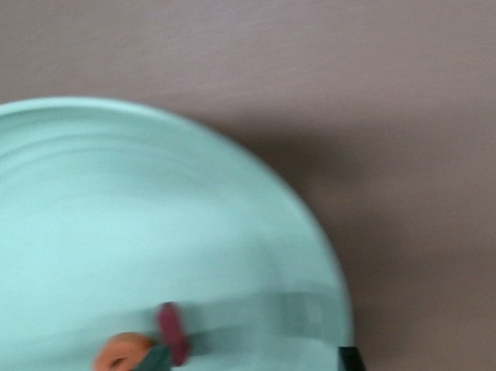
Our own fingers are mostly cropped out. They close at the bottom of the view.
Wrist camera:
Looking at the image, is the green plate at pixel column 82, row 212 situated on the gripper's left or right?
left
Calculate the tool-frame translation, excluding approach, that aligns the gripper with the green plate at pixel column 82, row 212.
70 mm to the left; 59 mm up
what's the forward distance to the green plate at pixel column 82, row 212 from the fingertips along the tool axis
11 mm
